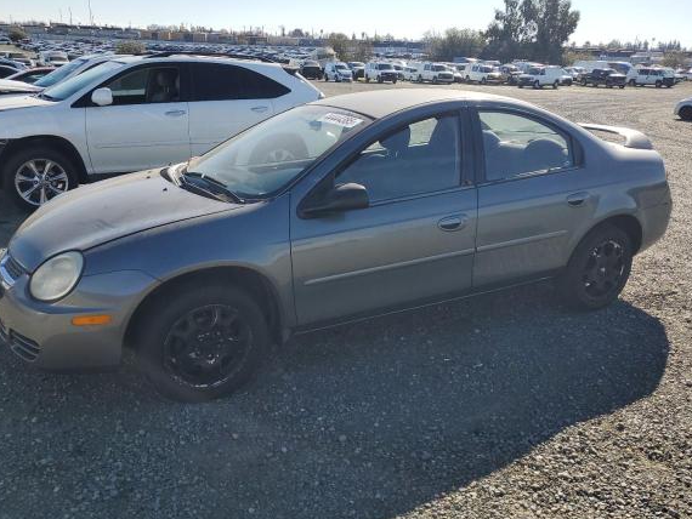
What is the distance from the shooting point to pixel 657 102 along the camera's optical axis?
30383 mm

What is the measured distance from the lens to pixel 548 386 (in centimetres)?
366

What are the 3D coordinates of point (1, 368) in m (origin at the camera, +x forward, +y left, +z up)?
(3.59, 2.08, -0.66)

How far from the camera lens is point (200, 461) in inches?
115

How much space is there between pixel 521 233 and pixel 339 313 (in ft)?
4.54

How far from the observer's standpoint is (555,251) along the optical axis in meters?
4.25

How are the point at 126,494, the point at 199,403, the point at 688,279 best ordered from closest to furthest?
the point at 126,494, the point at 199,403, the point at 688,279

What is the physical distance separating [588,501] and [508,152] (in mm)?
2252

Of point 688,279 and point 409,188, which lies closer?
point 409,188

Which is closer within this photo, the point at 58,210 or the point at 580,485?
the point at 580,485

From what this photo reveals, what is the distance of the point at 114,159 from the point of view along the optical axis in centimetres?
697

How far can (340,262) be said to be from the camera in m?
3.46

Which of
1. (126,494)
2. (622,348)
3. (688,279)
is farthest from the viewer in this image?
(688,279)

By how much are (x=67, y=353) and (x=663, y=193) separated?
4.29 metres

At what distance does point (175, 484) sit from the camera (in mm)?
2764

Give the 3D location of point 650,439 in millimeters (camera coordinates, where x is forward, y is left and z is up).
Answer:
(3198, -1600, -948)

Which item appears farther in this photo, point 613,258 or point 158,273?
point 613,258

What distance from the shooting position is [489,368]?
3.84 meters

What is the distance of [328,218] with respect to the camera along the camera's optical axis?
341 centimetres

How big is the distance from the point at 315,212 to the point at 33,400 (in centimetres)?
188

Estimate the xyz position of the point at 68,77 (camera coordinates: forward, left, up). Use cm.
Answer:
(867, 404, 266)

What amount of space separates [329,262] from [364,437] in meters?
0.97

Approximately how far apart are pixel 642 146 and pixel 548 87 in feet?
146
